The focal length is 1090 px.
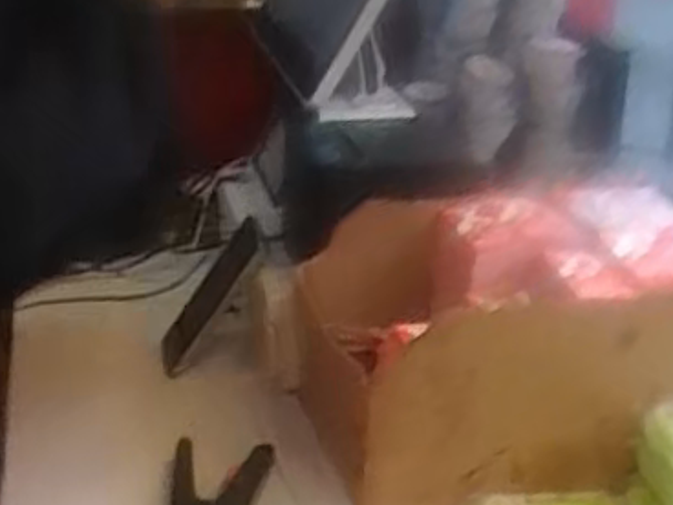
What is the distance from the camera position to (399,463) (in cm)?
82.1

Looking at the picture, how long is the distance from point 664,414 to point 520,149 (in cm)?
33.0

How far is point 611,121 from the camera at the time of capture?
1.02 m

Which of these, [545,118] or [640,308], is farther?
[545,118]

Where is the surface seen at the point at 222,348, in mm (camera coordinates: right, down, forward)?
(-110, 93, 1053)

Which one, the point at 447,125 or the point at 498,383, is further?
the point at 447,125

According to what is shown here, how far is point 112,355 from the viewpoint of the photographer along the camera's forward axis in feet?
3.29

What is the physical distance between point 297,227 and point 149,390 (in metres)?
0.21

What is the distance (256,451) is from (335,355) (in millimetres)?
135

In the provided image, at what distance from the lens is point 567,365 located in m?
0.79

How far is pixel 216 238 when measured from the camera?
115.3cm

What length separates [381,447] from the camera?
0.81 metres

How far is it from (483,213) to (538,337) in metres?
0.17

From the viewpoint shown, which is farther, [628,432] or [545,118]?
[545,118]

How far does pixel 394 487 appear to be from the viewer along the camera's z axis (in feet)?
2.73

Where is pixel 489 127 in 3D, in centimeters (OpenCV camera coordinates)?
(14.3, -11.7, 102.8)

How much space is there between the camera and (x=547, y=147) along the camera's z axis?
3.382ft

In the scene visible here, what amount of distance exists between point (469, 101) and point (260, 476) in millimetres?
397

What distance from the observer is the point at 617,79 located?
1.02 meters

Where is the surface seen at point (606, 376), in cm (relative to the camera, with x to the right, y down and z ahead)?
(19.7, 9.0, 80.4)

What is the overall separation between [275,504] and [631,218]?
14.38 inches
